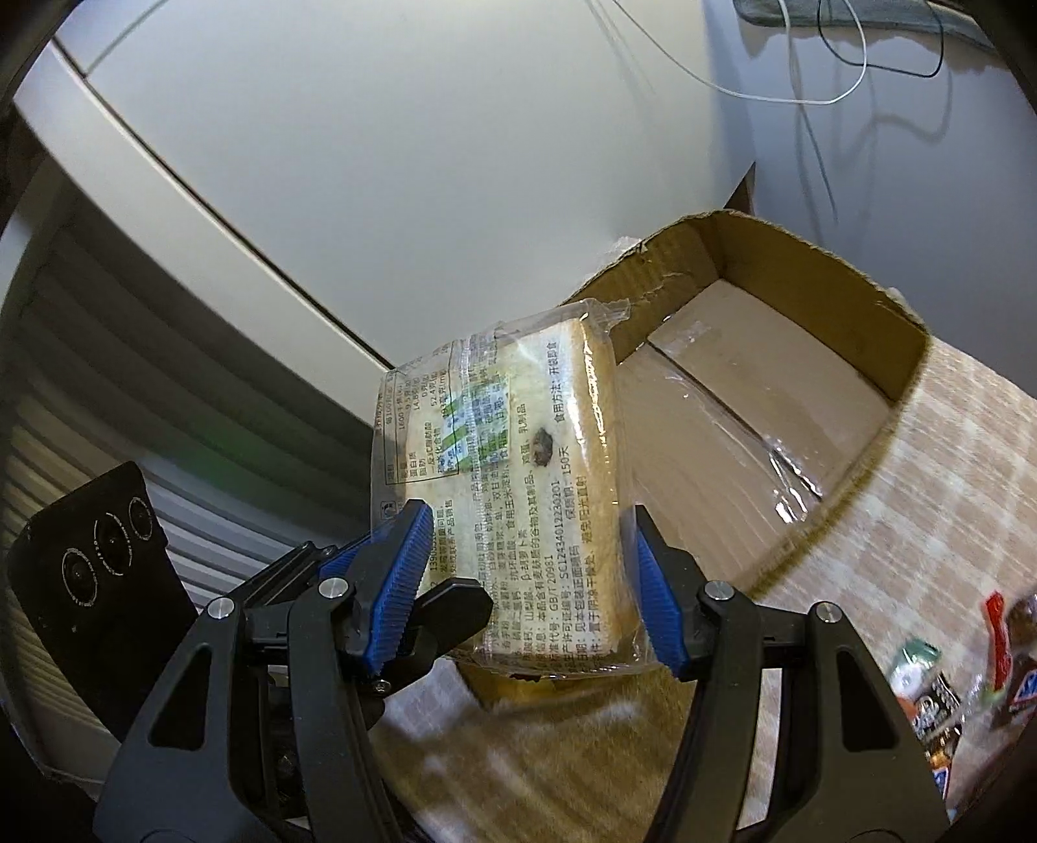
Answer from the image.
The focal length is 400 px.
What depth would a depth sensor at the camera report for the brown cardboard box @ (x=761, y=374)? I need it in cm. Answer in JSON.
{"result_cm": 20.1}

